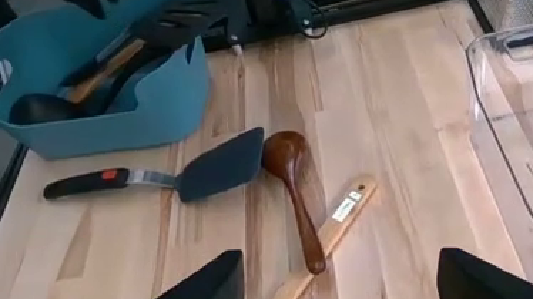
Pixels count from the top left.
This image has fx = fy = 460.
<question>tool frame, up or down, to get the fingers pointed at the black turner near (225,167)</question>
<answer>down</answer>
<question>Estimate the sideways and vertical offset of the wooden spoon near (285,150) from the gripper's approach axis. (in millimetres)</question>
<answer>left by 33 millimetres, down by 92 millimetres</answer>
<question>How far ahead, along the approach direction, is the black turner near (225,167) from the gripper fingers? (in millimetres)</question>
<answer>386 millimetres</answer>
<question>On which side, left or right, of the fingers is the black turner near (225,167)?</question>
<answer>left</answer>
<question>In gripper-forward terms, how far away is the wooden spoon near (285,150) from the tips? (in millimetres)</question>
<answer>413 millimetres</answer>
